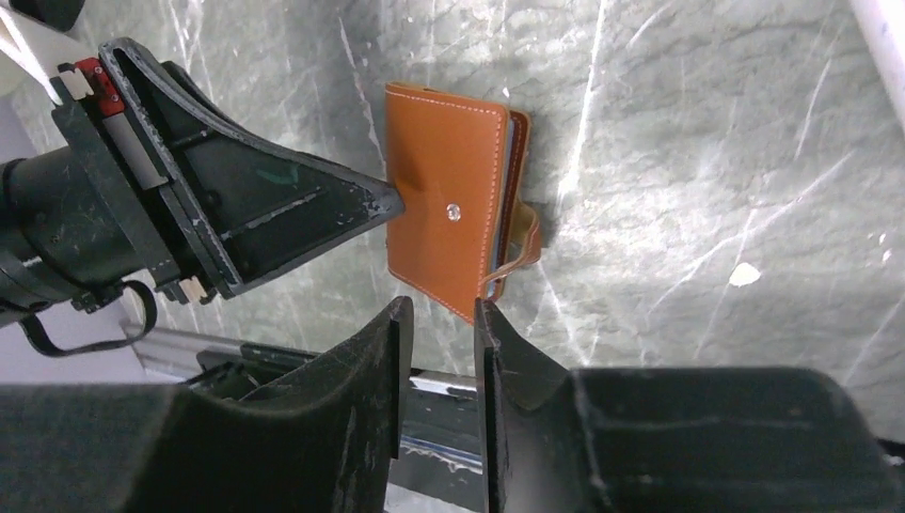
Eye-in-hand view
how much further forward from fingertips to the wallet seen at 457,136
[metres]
approximately 0.088 m
